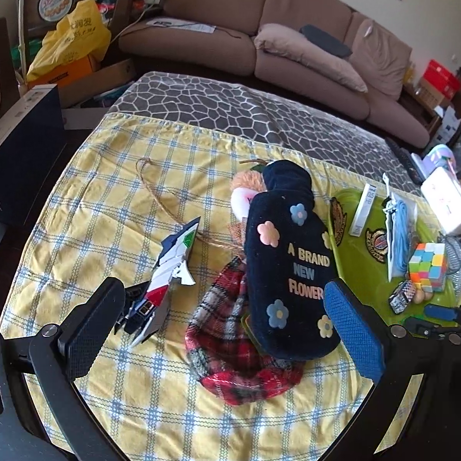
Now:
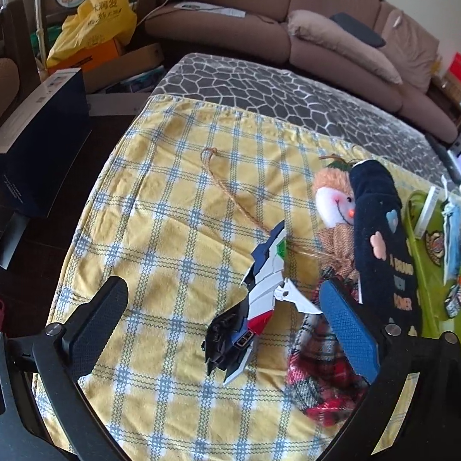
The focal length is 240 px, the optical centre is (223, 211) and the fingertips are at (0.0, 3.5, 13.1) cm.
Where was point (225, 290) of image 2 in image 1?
[142, 273]
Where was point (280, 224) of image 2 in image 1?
[194, 220]
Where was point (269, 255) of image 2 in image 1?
[176, 243]
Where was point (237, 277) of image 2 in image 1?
[153, 263]
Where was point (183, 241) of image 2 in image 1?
[112, 232]
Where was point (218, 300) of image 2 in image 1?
[135, 280]
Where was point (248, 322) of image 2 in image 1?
[147, 293]
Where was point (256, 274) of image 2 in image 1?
[161, 257]
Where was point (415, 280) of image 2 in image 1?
[333, 271]
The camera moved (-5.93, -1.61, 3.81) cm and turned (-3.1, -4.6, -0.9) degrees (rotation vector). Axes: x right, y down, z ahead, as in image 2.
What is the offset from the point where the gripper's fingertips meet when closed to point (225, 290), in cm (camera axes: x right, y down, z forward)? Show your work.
In image 1: (142, 273)
Lens distortion: too large to triangulate
Estimated depth ≈ 17.3 cm
Right of the camera ≈ 0.1 cm
Down from the camera ≈ 6.0 cm
From the fingertips = (right, down, depth) − fingertips = (0.1, 6.0, 17.3) − (0.0, 3.5, 13.1) = (0.1, 2.5, 4.2) cm
Would closing now pinch that exact spot? no
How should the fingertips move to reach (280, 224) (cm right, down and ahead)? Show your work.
In image 1: (194, 220)
Lens distortion: small
Corrected for the turn = (194, 220) rotated by (3.1, 4.6, 0.9) degrees = (213, 207)
Parallax in x = 213 − 280 = -67 px
Pixels from centre = 213 − 223 = -10 px
Depth = (focal length × move right − pixels from centre × move ahead) / parallax = (240 × (-5.93) − (-10) × 3.81) / (-67) = (-1423.2 − (-38.1)) / (-67) = -1385.1 / (-67) = 20.7 cm
Right of the camera = (x − centre x) × depth / focal length = (280 − 223) × 20.7 / 240 = 4.9 cm
Down from the camera = (y − centre y) × depth / focal length = (224 − 211) × 20.7 / 240 = 1.1 cm
From the fingertips = (right, down, depth) − fingertips = (4.9, 1.1, 20.7) − (0.0, 3.5, 13.1) = (4.9, -2.4, 7.6) cm
Would closing now pinch that exact spot? no
